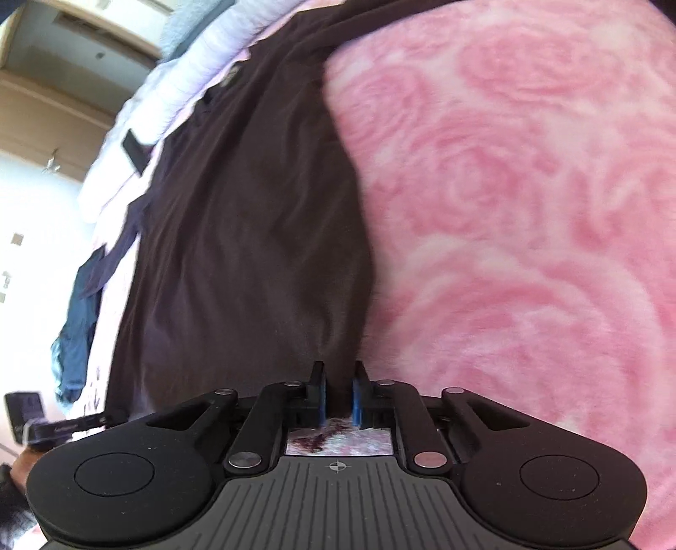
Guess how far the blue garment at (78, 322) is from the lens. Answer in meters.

0.720 m

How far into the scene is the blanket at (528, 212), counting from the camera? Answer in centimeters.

13.6 cm

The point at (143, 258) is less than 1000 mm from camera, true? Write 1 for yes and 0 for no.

1

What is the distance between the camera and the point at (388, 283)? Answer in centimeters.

17.8 cm

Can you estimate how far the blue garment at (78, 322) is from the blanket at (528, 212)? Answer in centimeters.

103.9 cm

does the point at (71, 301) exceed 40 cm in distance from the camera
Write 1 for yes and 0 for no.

1

